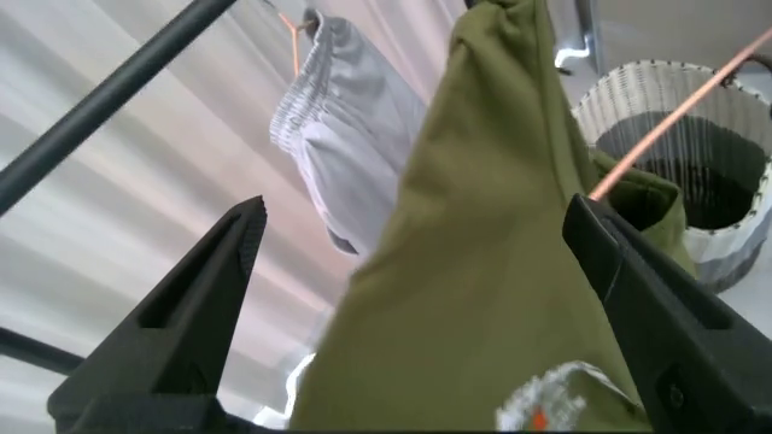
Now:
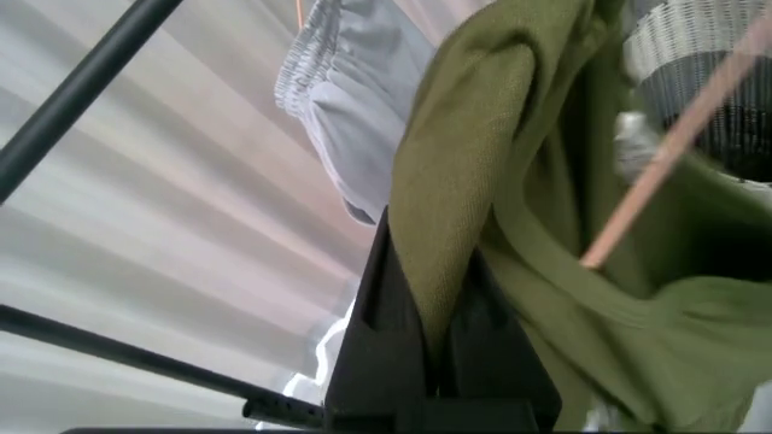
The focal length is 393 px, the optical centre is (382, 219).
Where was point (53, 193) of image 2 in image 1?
[29, 212]
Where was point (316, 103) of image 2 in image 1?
[308, 141]
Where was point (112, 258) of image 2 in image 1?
[83, 280]
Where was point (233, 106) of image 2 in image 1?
[220, 136]
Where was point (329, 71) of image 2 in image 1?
[321, 113]
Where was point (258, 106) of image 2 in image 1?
[245, 137]
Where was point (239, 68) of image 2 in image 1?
[229, 100]
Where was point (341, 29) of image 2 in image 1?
[332, 75]
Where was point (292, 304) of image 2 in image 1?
[265, 334]
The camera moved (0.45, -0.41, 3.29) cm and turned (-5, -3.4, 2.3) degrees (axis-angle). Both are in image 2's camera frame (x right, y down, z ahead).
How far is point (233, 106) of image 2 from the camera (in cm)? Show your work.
Match in image 1: (220, 136)
Lens distortion: small
Corrected for the turn = (220, 136) rotated by (5, 3.4, -2.3) degrees = (240, 108)
Shift in x = 240 − 233 = 7 px, too small to triangulate
Depth ≈ 104.2 cm
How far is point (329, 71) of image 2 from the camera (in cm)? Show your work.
Match in image 1: (321, 113)
Lens distortion: small
Corrected for the turn = (321, 113) rotated by (5, 3.4, -2.3) degrees = (338, 78)
Shift in x = 338 − 329 = 9 px, too small to triangulate
Depth ≈ 37.6 cm
